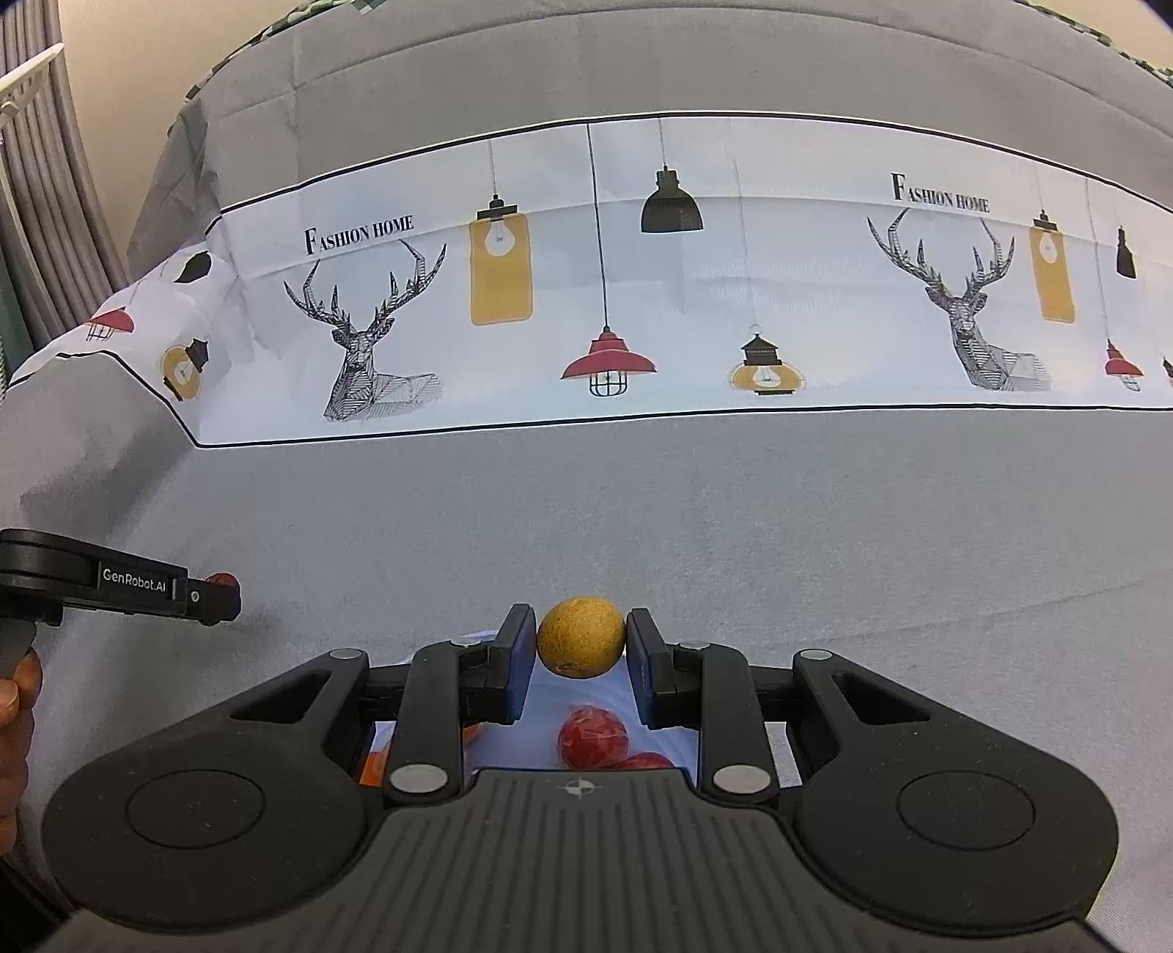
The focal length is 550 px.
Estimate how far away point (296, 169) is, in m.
0.464
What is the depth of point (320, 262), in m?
0.510
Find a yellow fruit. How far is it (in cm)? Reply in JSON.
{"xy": [580, 633], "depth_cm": 13.5}
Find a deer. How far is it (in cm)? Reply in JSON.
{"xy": [991, 369], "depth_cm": 41.9}
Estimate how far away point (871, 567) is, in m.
0.298
